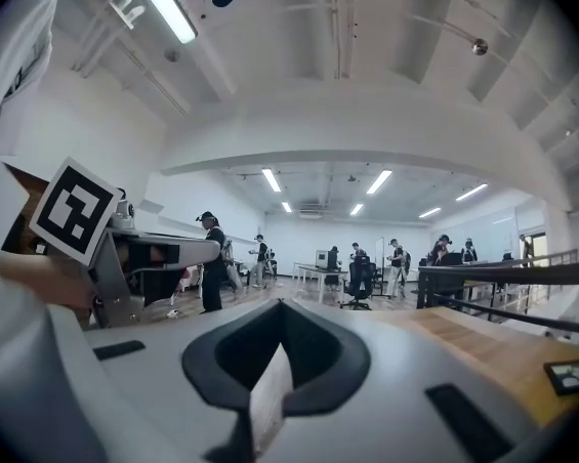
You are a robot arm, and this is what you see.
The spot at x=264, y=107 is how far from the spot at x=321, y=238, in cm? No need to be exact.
About 443cm.
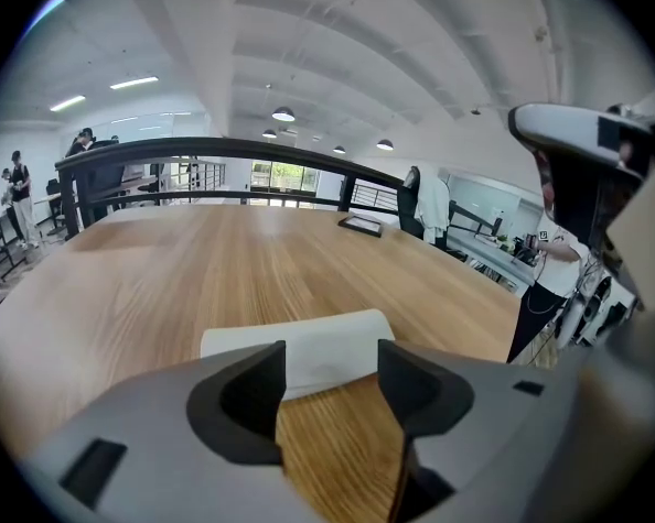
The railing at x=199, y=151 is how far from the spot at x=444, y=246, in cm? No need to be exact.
About 146cm.
